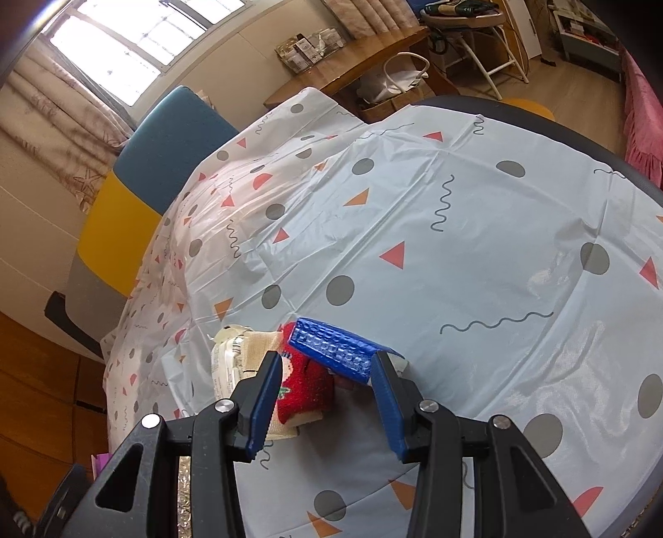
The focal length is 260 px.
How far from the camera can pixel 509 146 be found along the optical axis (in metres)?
0.187

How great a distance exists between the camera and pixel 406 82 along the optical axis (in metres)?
0.567

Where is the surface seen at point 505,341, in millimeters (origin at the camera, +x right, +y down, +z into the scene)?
(124, 36, 142)

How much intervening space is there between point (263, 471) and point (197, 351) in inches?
7.04

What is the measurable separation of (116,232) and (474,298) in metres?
1.024

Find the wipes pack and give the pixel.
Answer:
(228, 364)

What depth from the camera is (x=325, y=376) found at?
0.191 meters

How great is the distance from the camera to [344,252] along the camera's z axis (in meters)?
0.261

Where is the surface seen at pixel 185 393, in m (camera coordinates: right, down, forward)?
(-0.211, 0.159, 0.320)

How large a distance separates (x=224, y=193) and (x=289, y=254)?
0.671 feet

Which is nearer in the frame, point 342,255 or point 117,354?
point 342,255

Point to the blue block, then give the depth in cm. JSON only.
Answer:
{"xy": [335, 344], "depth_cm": 16.1}

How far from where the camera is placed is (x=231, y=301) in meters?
0.328

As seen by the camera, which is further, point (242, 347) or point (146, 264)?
point (146, 264)

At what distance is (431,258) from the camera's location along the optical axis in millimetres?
202

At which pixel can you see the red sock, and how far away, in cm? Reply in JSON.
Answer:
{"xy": [305, 391], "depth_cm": 17.8}

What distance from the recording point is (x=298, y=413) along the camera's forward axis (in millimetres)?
177

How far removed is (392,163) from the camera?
0.272m

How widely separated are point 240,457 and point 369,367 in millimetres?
94

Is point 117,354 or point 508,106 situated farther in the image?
point 117,354
